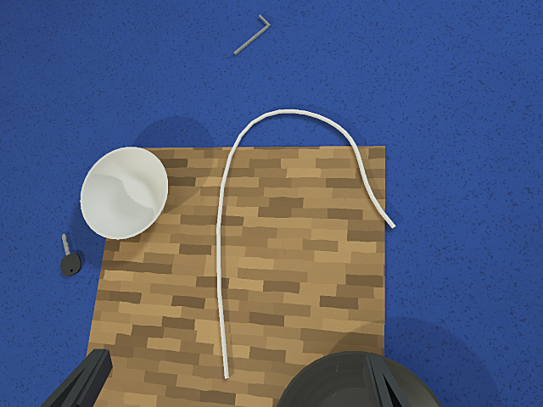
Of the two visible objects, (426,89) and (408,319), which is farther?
(426,89)

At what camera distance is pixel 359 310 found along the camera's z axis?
420mm

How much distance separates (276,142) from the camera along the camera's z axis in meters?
0.487

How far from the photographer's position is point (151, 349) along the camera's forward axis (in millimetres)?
453

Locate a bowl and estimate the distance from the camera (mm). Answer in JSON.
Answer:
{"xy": [124, 192], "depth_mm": 505}

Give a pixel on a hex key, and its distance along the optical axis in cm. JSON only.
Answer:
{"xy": [255, 36], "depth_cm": 52.6}

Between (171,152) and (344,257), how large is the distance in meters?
0.255

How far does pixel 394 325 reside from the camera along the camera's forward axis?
411mm

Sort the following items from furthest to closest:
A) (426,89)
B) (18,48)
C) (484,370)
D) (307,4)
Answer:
(18,48) > (307,4) > (426,89) > (484,370)

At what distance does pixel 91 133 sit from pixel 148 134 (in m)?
0.086

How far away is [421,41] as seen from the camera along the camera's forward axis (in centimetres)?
48.2

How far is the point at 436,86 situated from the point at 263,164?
0.733 ft

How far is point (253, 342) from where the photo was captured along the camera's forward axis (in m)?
0.433

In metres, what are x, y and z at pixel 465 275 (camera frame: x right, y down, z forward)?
(0.201, 0.074, 0.409)

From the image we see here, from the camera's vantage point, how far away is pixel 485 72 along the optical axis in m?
0.457

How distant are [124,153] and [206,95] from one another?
130 millimetres

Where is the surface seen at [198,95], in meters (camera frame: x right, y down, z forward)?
(-0.098, -0.144, 0.526)

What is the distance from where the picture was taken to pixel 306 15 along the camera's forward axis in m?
0.523

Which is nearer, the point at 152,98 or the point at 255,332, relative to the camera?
the point at 255,332
